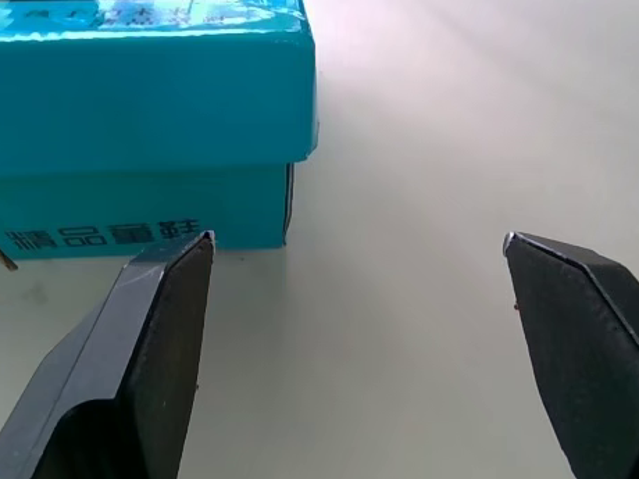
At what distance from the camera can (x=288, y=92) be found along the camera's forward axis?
0.115 metres

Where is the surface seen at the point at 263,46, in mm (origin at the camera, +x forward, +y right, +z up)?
(107, -11, 38)

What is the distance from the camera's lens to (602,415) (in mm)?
73

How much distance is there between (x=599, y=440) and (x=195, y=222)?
0.374 ft

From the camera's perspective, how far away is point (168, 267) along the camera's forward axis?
3.09 inches

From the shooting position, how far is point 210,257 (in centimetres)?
9.9

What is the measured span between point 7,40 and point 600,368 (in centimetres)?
11.5

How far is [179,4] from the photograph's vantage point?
0.375 ft

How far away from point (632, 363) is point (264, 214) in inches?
4.19

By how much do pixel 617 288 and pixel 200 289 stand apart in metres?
0.063

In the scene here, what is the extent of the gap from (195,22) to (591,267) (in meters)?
0.085

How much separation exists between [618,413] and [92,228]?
131 millimetres

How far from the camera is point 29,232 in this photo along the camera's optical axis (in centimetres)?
14.8

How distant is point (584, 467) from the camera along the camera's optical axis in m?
0.077

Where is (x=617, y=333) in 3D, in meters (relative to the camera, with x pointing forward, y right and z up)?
(0.070, 0.038, -0.012)

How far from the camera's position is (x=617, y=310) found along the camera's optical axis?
0.071 metres

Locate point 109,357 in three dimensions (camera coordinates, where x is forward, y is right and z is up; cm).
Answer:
(6.4, -2.5, -1.4)

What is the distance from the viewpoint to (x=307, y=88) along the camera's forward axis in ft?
0.376
